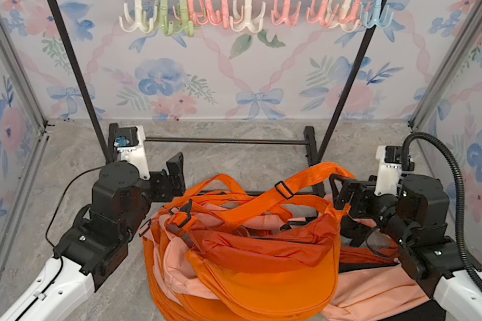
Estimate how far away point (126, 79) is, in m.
1.152
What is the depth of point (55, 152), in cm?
116.8
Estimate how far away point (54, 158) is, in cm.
115.0
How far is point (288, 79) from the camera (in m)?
1.158
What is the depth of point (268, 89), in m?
1.184
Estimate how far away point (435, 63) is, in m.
1.114
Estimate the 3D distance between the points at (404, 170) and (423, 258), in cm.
15.9
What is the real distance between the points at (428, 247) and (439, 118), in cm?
73.3
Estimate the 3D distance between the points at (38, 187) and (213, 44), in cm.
62.5
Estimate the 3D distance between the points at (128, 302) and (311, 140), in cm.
67.9
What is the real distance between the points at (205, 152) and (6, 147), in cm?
55.7
